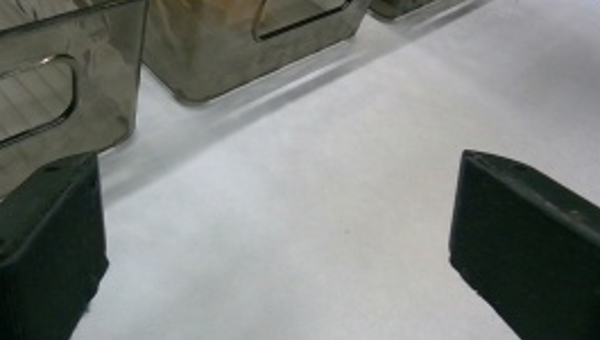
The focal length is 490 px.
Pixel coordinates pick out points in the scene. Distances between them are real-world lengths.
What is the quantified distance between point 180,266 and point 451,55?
0.258 meters

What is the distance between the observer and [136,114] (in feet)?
0.759

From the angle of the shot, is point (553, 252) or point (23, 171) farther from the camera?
point (23, 171)

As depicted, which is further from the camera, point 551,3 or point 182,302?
point 551,3

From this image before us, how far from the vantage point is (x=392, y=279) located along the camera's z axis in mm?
215

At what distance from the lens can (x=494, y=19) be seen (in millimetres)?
420

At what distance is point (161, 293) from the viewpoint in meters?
0.178

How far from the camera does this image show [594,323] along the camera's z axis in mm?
75

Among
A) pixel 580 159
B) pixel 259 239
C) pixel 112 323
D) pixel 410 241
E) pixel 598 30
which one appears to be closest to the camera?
pixel 112 323

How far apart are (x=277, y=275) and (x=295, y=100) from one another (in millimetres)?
110

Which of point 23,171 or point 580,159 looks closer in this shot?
point 23,171

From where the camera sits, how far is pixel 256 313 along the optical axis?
0.185m

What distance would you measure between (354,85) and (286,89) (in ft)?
0.153

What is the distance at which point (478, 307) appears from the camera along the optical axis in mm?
220

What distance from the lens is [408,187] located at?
0.255 meters

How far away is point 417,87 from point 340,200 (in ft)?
0.392

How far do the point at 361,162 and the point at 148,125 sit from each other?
0.356ft

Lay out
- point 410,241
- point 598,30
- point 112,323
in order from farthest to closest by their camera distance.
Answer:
point 598,30, point 410,241, point 112,323

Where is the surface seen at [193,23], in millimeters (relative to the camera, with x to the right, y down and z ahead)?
(-47, -64, 210)

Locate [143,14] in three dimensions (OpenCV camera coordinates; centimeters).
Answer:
(-5.7, -5.7, 17.1)

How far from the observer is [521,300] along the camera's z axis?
88 mm

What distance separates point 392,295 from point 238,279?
64mm

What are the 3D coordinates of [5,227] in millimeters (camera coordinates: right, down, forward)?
(-42, 8, 67)
